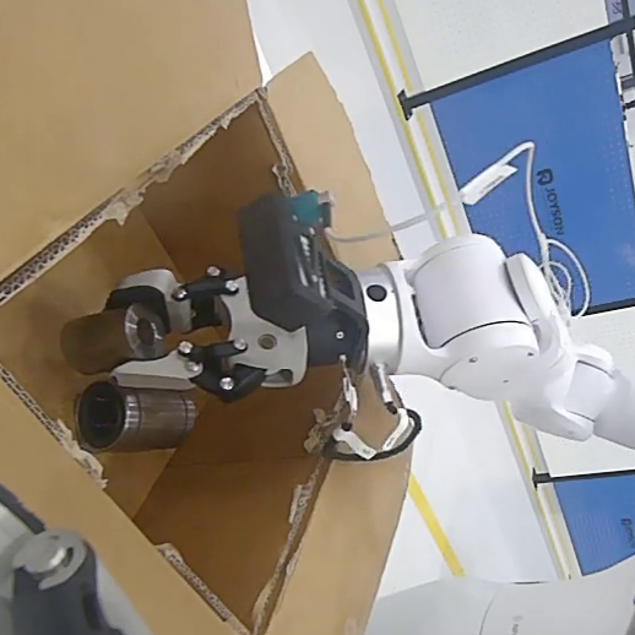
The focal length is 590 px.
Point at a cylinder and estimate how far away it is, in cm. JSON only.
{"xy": [114, 417], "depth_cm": 40.6}
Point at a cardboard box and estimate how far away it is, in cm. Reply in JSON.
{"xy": [32, 75], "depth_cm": 21.6}
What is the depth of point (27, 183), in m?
0.221
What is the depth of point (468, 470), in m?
3.100
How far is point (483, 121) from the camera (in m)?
2.939
